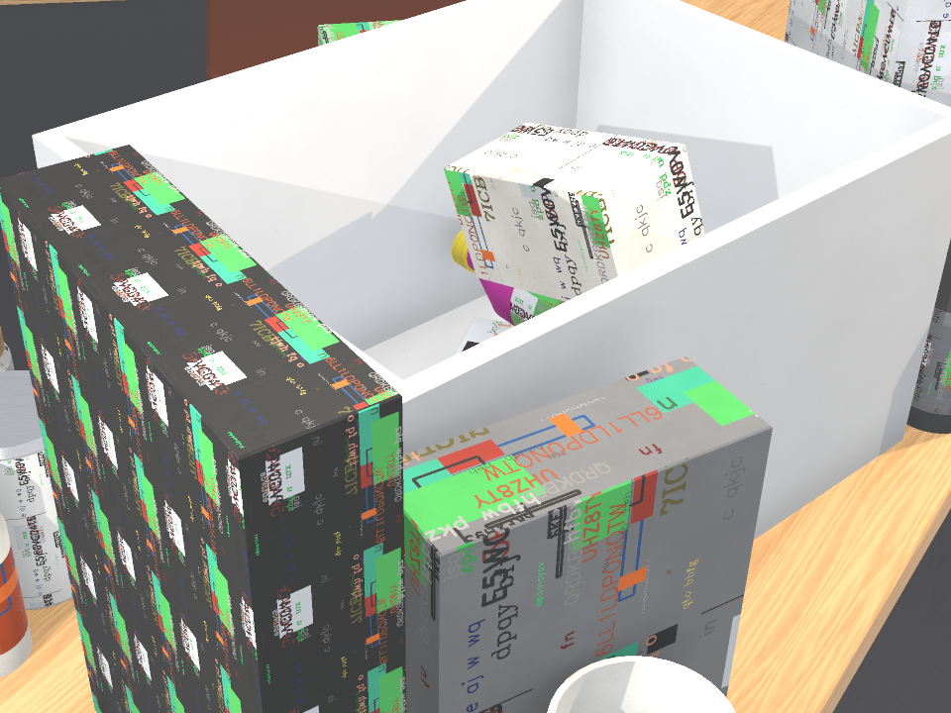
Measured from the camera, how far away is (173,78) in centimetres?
326.3

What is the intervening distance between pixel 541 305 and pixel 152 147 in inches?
10.00

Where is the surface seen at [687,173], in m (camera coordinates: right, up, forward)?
(0.117, 0.101, 0.808)

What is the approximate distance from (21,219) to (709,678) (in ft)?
1.186

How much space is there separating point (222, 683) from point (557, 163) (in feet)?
1.345

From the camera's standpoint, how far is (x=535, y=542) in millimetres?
549

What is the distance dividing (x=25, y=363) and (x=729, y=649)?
1.901 metres

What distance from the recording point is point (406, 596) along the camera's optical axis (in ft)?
1.861

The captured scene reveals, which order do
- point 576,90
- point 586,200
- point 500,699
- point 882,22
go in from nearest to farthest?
point 500,699 → point 586,200 → point 882,22 → point 576,90

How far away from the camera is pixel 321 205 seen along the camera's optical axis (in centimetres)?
89.1

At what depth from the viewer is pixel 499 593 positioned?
1.818 feet

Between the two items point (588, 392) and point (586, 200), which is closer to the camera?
point (588, 392)

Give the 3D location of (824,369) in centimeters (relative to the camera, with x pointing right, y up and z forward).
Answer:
(19.1, -0.7, 79.7)

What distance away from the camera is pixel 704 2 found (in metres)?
1.504

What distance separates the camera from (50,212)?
53.3cm

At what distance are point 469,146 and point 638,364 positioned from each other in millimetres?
328

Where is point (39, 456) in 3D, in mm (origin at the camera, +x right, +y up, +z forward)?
(-216, -49, 722)

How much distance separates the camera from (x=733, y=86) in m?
0.894

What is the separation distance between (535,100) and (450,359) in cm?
42.5

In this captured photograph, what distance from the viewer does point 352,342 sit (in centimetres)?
96.4

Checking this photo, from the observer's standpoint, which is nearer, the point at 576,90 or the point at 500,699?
the point at 500,699

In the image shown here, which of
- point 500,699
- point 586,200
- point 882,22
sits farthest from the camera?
point 882,22

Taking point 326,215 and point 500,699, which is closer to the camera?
point 500,699
